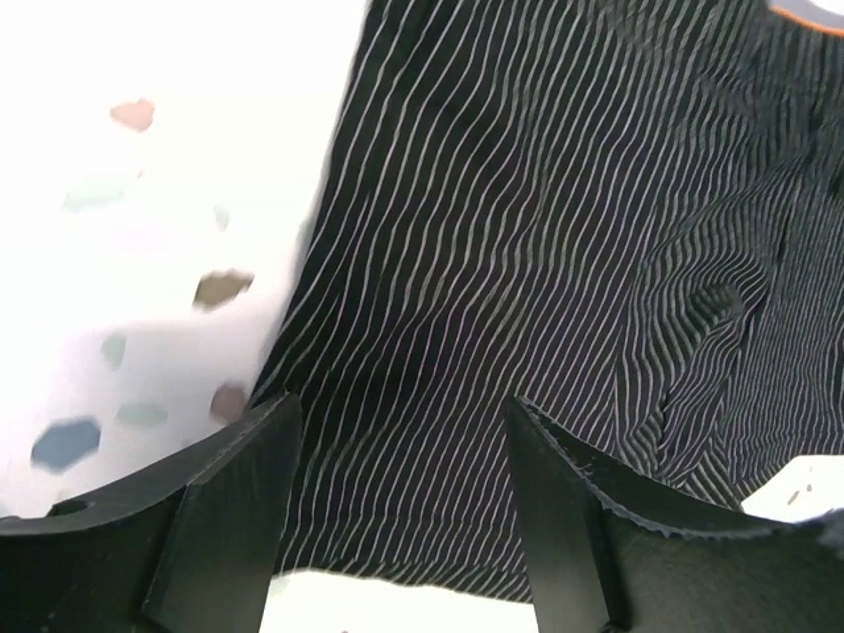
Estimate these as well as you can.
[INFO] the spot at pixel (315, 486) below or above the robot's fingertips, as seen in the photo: below
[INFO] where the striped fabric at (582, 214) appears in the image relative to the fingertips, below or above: above
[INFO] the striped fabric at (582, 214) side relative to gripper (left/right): right
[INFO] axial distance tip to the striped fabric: 7.2 cm
